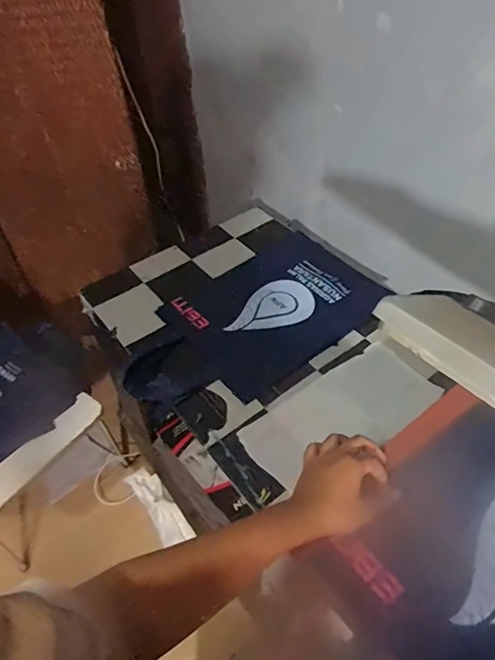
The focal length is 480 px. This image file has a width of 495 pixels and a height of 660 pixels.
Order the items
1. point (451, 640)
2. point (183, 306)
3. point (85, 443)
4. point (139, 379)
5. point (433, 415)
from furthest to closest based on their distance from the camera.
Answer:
point (85, 443), point (183, 306), point (139, 379), point (433, 415), point (451, 640)

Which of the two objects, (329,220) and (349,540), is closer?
(349,540)

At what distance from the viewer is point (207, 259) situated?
44.61 inches

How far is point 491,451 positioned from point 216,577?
14.71 inches

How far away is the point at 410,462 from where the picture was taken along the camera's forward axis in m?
0.605

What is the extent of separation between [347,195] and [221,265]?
358mm

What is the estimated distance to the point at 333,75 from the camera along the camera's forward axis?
101.8 centimetres

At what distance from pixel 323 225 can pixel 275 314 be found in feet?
1.277

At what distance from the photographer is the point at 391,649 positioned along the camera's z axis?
0.465 meters

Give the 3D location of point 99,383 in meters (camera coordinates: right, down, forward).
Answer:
(-0.469, 0.171, 1.529)

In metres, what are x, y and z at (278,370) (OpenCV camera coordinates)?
(0.056, 0.075, 0.888)

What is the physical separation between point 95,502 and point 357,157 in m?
1.333

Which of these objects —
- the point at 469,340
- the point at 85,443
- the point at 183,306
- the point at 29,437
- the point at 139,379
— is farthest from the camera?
the point at 85,443

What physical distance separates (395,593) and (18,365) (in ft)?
3.989

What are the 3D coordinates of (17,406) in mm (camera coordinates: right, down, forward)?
(-615, 204, 1284)

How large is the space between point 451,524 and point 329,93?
2.936ft

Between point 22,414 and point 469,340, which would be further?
point 22,414

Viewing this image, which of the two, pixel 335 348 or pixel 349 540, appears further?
pixel 335 348

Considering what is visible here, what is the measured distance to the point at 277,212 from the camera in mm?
1355

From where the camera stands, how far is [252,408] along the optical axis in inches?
33.00

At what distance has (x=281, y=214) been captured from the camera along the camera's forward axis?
4.466 ft

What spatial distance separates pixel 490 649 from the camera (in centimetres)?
46.1

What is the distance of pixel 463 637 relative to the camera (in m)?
0.466
